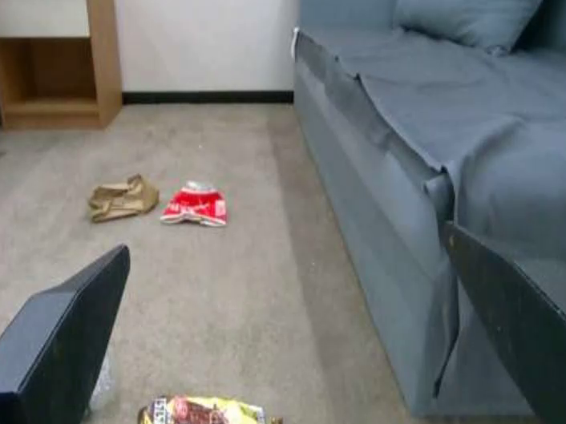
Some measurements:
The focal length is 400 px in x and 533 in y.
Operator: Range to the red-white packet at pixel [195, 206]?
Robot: 102.5 cm
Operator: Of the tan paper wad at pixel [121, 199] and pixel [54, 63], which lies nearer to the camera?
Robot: The tan paper wad at pixel [121, 199]
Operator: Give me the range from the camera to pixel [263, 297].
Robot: 78.2 cm
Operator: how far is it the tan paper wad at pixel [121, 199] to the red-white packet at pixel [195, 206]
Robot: 19.0 cm
